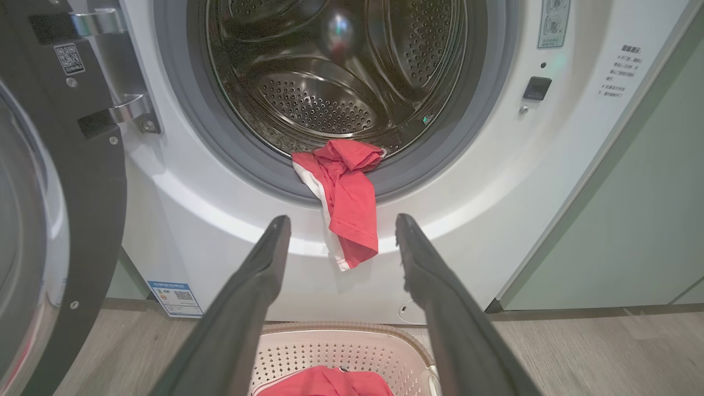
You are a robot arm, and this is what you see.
distance camera to the surface at (475, 91) ... 0.276 m
camera depth of the surface at (527, 28) ... 0.241 m
the surface at (429, 62) camera depth ... 0.588 m
